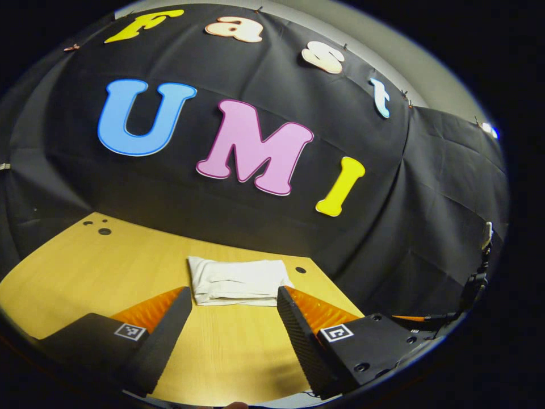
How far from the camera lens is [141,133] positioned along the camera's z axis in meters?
0.424

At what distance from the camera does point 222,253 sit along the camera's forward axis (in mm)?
693

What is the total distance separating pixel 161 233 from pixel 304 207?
0.609m

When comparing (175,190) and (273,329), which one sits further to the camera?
(175,190)

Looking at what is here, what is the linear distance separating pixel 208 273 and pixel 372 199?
839 mm

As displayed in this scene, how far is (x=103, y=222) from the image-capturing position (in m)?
0.497

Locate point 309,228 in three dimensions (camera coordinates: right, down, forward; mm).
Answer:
(171, 119, 806)

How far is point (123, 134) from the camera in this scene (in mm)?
397

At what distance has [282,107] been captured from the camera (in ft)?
1.782

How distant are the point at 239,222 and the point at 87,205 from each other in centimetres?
69.0

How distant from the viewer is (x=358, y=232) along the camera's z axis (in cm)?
91.3

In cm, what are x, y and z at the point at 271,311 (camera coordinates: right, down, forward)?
(1.3, 36.0, 45.7)

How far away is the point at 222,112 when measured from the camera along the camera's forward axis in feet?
1.617

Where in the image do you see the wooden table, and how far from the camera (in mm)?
[100,266], 305 mm

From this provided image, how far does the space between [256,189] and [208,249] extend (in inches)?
13.26

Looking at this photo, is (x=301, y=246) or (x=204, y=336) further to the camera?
(x=301, y=246)

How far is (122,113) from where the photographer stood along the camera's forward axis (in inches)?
14.31

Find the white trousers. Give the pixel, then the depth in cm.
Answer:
[239,281], 53.9 cm

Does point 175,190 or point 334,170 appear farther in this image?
point 334,170
